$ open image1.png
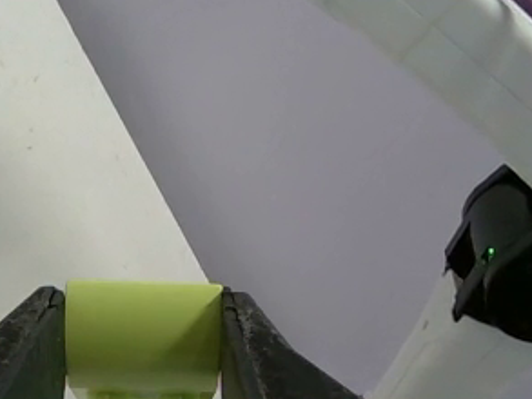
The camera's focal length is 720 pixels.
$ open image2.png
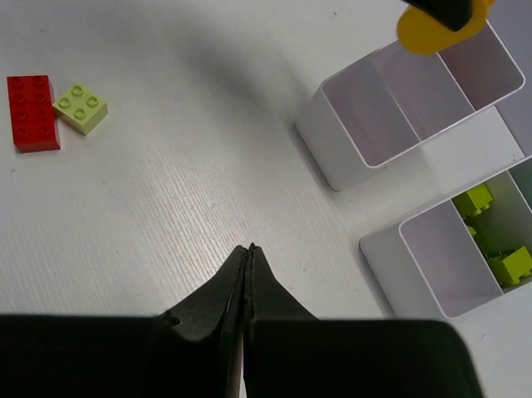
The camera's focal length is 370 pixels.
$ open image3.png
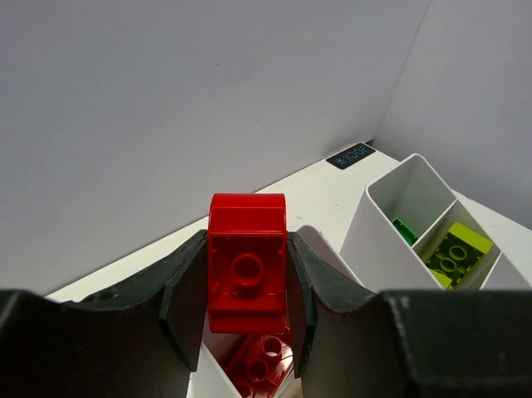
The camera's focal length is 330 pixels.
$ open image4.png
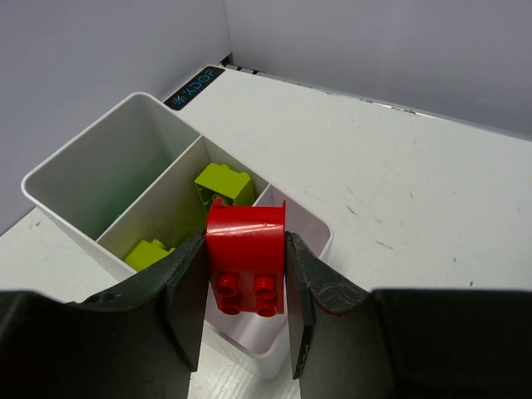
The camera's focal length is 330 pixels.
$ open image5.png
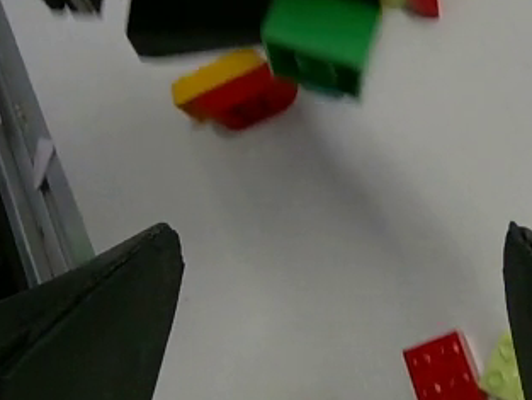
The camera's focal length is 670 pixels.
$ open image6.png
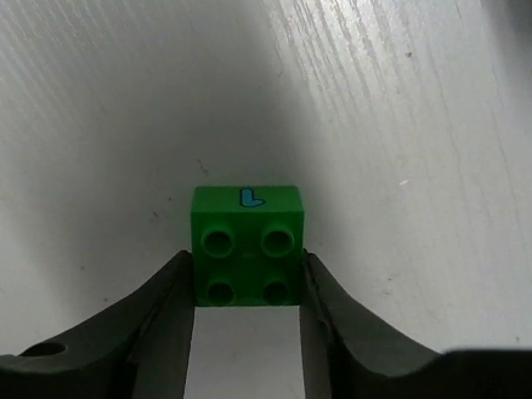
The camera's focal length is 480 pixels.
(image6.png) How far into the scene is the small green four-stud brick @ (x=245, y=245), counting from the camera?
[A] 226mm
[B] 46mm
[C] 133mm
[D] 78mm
C
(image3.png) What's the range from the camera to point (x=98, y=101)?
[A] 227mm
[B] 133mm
A
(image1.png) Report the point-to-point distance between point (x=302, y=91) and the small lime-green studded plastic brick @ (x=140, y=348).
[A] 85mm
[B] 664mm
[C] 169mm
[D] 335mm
B
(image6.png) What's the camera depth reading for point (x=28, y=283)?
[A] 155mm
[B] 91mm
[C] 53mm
A
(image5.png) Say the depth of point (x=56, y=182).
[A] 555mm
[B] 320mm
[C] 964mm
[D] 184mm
A
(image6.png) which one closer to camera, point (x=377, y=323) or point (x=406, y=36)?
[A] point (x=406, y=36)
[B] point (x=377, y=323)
B
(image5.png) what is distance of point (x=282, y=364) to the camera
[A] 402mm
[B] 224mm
A
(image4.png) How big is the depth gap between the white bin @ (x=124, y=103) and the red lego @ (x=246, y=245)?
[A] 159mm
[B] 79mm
B
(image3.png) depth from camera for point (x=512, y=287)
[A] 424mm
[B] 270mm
B
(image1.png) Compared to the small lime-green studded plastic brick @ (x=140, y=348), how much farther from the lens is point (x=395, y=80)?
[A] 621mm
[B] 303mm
A
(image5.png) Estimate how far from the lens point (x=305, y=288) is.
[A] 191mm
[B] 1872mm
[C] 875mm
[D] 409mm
D
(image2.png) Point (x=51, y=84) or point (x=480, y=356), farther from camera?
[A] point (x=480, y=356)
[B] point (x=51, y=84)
A
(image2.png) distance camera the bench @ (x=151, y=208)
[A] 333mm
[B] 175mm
A
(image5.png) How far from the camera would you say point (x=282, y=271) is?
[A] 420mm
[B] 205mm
A
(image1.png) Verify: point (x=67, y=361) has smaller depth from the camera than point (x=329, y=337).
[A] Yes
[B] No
A
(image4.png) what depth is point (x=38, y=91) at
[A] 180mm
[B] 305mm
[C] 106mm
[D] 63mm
B
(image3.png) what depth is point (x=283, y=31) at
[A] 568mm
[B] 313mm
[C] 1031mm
B
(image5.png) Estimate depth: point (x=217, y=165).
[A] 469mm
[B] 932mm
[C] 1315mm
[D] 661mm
A
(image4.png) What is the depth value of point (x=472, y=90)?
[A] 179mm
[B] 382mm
B
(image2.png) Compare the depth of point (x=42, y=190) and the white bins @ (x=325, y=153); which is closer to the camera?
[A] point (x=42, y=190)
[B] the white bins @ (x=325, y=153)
A
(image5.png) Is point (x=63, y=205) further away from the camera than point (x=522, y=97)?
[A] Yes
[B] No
A
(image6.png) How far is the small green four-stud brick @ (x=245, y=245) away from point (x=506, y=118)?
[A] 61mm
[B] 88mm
B
